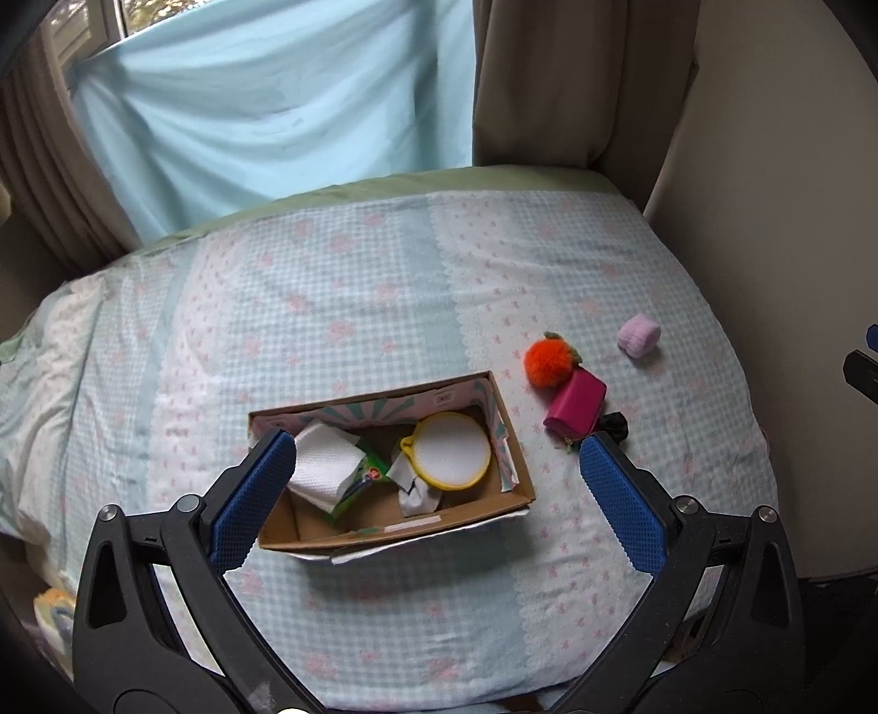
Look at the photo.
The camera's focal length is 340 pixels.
In this photo, the way the cardboard box at [297, 529] must go, left or right, to reach the orange plush fruit at [550, 360] is right.
Toward the green packet, the orange plush fruit at [550, 360] must move in the image in this vertical direction: down.
Horizontal move in the image needed to bring the cardboard box at [297, 529] to the pink pouch: right.
Moving the pink pouch over to the green packet requires a horizontal shift in the frame to the left.
the on-screen vertical direction for getting the cardboard box at [297, 529] to the pink pouch is up
